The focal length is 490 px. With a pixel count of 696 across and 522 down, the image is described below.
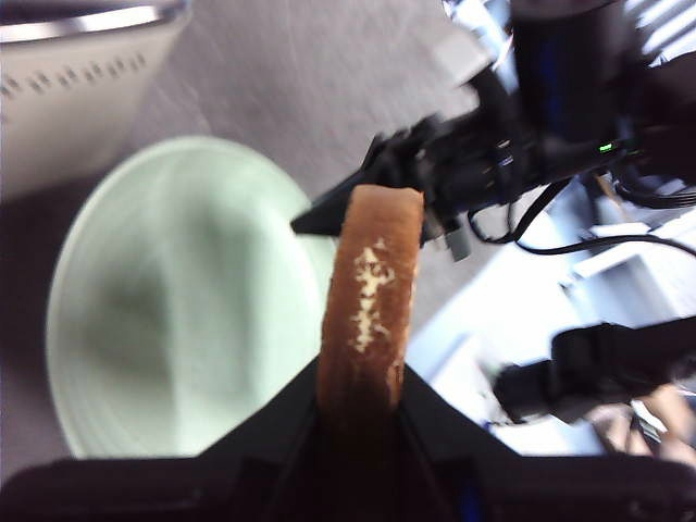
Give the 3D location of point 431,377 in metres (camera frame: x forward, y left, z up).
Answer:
(0.542, -0.082, -0.128)

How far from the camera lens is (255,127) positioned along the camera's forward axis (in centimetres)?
50.9

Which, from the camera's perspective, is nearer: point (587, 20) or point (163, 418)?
point (587, 20)

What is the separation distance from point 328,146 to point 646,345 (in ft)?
1.26

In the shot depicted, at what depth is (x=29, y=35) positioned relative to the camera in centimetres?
20.3

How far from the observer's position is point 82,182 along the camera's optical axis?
36.8cm

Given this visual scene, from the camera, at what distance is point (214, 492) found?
5.3 centimetres

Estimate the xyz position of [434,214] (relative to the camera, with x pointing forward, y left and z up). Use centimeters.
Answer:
(30.9, -4.9, 2.9)

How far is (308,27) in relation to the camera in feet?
2.09

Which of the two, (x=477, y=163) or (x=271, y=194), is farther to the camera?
(x=271, y=194)

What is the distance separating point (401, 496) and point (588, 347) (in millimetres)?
457

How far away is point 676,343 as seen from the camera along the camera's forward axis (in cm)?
44.0

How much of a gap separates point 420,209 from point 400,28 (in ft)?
2.56

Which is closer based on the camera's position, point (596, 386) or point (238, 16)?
point (596, 386)

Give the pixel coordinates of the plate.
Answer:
[164,314]

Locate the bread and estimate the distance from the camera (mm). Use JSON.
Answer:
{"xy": [370, 282], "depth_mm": 90}

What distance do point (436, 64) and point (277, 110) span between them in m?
0.39

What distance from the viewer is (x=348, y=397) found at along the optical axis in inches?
3.49

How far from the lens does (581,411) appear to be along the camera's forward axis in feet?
1.66
